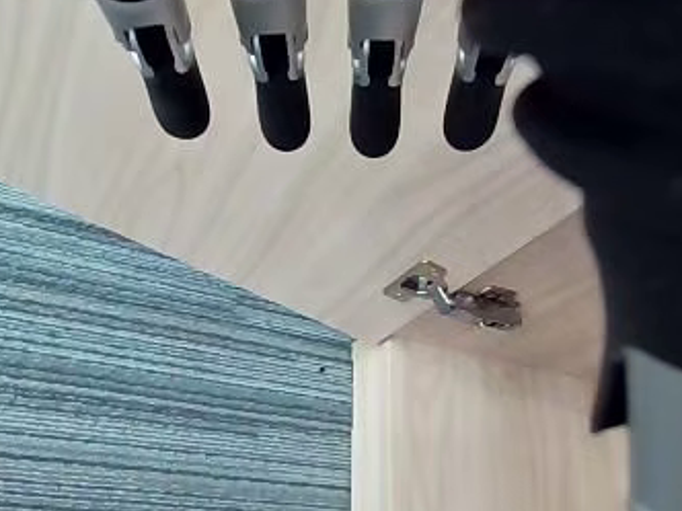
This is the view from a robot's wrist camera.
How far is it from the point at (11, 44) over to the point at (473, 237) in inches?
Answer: ~11.4 inches.
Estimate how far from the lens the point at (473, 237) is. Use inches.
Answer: ~15.5 inches.
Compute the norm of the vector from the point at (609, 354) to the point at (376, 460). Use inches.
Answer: ~18.8 inches.
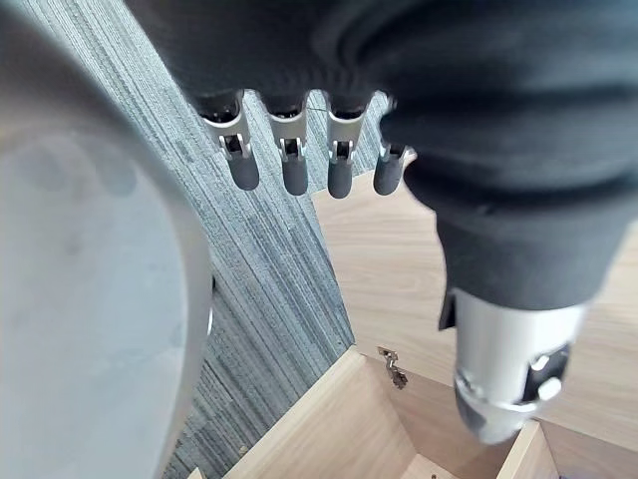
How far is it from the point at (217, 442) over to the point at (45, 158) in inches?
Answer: ~27.0 inches.
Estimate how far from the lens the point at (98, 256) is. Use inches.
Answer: ~5.3 inches.
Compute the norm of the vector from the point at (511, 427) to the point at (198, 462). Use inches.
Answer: ~28.9 inches.
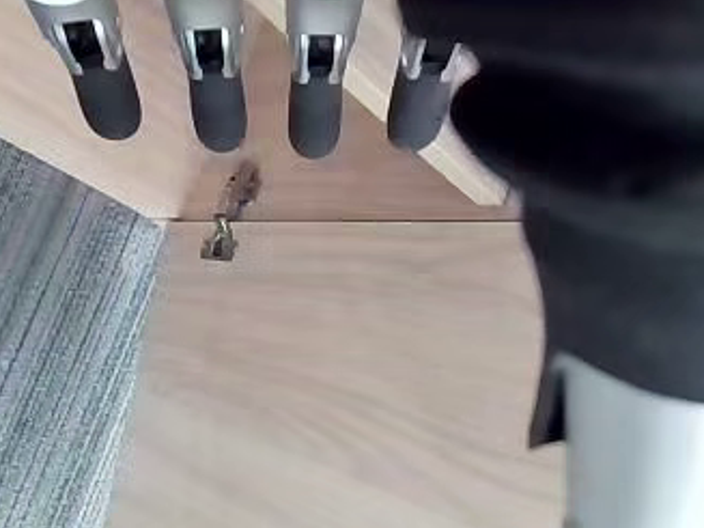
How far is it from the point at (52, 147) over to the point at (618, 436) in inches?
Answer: ~26.8 inches.
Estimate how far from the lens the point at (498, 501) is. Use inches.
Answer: ~15.3 inches.
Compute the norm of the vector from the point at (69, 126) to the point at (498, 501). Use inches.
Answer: ~20.3 inches.
